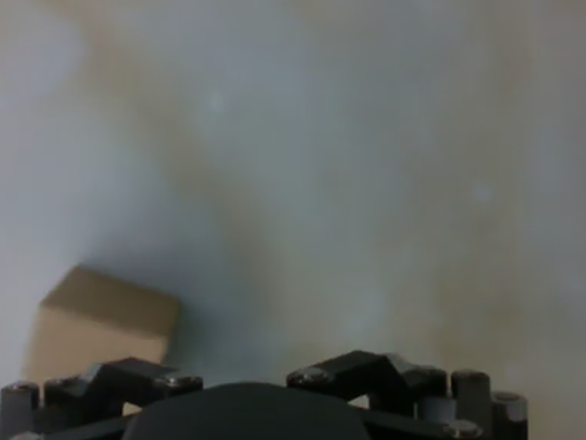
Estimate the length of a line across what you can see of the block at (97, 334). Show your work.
True size ≈ 5.8 cm
Opposite edges: (36, 319), (166, 351)
Apparent size = √((166 − 36)² + (351 − 319)²) = 134 px
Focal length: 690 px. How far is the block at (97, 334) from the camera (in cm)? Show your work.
Distance = focal length × true size / apparent size = 690 × 5.8 / 134 = 29.9 cm
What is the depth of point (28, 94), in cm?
34.4
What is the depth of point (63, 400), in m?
0.14
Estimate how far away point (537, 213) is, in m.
0.36
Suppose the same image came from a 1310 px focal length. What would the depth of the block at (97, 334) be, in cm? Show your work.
Distance = focal length × true size / apparent size = 1310 × 5.8 / 134 = 56.7 cm
